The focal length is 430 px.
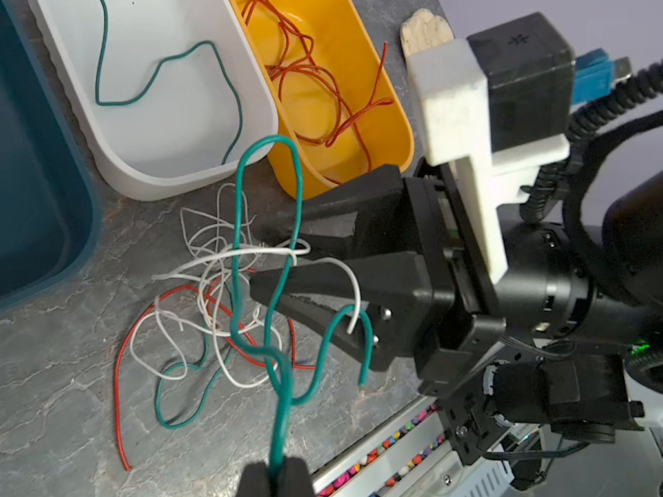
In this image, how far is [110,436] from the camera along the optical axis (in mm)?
300

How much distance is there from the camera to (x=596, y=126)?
170 millimetres

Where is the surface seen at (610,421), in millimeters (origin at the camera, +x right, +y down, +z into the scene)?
(241, 143, 433)

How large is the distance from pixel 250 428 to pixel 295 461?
30.4cm

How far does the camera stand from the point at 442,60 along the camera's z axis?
5.99 inches

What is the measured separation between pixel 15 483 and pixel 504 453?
491 mm

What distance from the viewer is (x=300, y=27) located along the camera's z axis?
1.730 feet

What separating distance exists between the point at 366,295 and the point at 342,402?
263 millimetres

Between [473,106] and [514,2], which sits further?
[514,2]

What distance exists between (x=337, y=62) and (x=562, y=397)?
40.5 centimetres

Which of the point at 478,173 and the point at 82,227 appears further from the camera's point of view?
the point at 82,227

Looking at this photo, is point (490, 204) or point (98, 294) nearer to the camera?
point (490, 204)

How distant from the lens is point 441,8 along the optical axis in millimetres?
750

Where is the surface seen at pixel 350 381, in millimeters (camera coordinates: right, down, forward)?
(15, 122, 440)

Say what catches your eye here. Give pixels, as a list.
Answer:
- thin glossy teal-green cable (284, 390)
- loosely coiled red-orange cable (306, 66)
- red strand (116, 397)

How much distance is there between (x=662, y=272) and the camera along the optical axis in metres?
0.192

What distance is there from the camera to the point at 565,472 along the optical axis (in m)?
0.596

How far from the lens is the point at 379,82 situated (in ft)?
1.639
